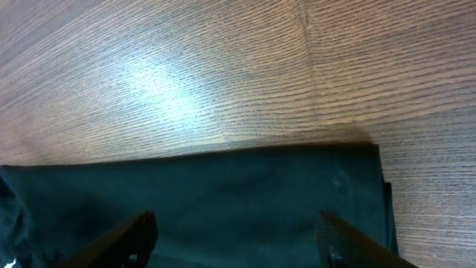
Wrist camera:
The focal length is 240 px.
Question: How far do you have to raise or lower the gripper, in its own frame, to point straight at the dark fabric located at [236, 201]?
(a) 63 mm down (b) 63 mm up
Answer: a

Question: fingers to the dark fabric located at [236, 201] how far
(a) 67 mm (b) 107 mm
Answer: b

